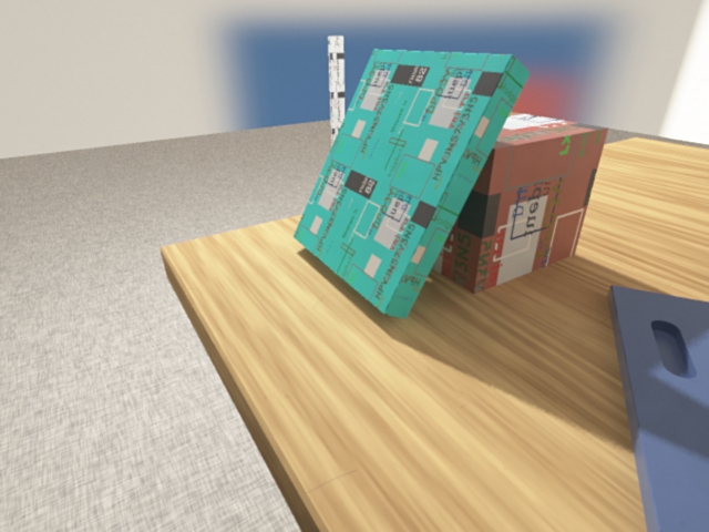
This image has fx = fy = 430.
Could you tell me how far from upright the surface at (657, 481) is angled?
90°.

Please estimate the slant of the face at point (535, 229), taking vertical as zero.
0°.

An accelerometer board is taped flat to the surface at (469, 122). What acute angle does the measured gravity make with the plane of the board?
30°.

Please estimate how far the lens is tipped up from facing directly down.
62°.

